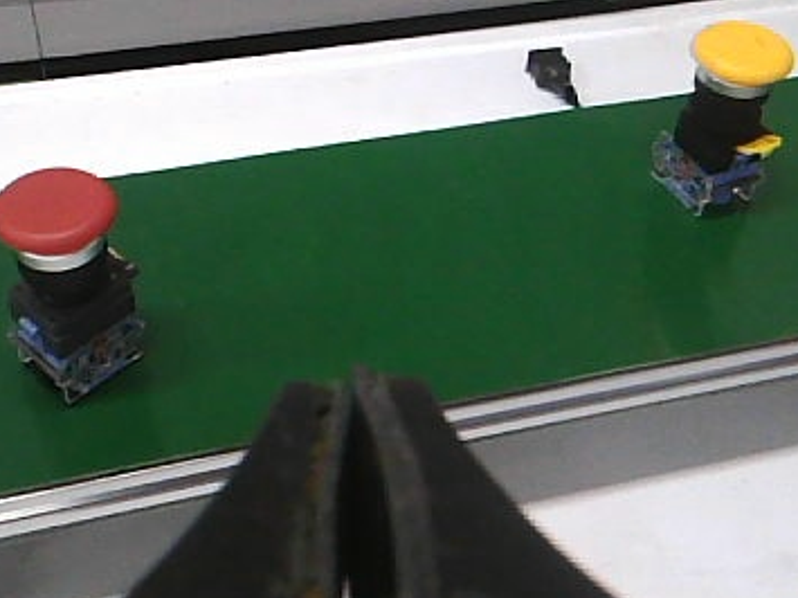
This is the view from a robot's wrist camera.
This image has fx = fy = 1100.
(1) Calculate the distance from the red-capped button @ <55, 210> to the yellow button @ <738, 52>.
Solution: 25.2 cm
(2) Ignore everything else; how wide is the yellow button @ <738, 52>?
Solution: 3.6 cm
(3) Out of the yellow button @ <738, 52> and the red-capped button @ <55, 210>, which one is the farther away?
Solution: The yellow button
